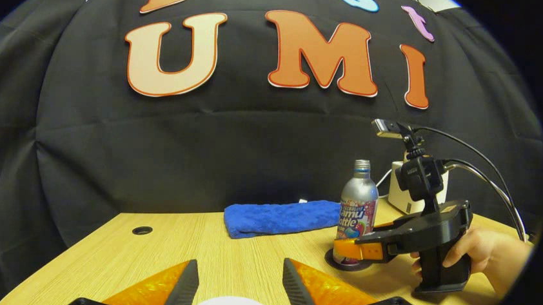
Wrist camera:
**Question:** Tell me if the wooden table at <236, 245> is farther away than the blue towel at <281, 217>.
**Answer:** No

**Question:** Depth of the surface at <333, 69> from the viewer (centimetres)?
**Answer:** 54.3

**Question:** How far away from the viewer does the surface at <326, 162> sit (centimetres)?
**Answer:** 62.1

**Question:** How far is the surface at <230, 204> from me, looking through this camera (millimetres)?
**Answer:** 602

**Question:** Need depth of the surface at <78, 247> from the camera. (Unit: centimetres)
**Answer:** 27.2

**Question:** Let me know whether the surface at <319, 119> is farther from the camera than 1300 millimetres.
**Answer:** No

